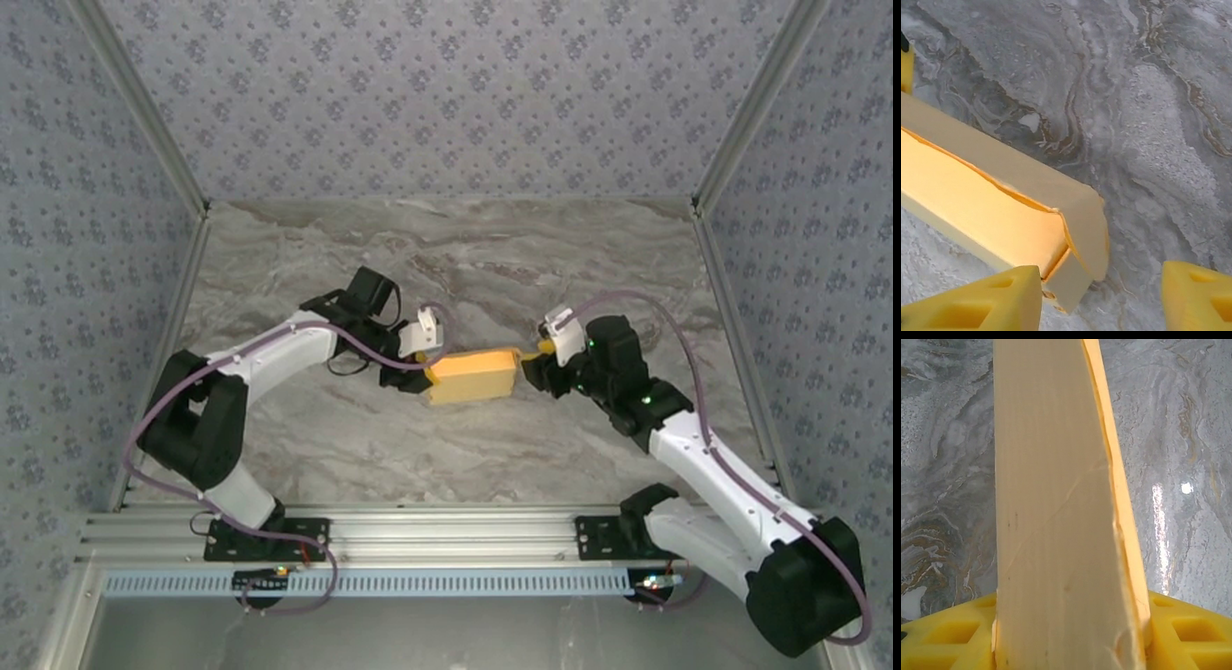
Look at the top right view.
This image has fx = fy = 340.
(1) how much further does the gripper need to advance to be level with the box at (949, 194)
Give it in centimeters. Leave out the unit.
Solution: 4.7
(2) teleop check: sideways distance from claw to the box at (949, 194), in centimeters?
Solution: left by 6.1
